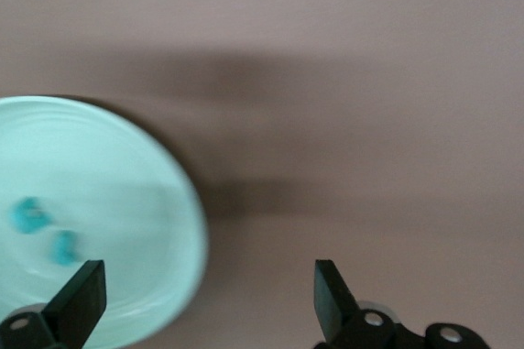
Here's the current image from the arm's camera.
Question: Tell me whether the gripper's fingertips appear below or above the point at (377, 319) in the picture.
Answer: Above.

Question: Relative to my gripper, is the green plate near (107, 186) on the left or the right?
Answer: Left.

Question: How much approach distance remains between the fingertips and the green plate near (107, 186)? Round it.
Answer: ~3 inches.

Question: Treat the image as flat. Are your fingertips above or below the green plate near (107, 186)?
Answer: Below.

